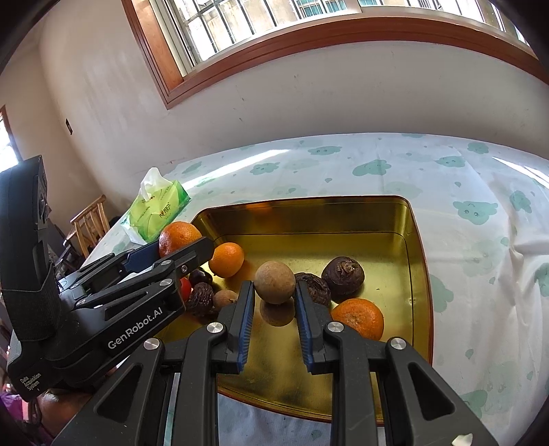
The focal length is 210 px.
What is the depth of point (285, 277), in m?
0.111
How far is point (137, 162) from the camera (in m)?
1.075
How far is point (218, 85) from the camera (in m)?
0.551
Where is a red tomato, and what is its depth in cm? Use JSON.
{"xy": [185, 285], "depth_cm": 19.8}
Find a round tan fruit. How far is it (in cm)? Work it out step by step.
Pixel: (275, 279)
Endpoints: (254, 277), (294, 287)
Size in pixels = √((294 - 254)² + (287 - 277)²) = 41 px
Actual size ≈ 2.3 cm
Distance = focal length × actual size / size in pixels = 210 × 2.3 / 41 = 11.8 cm
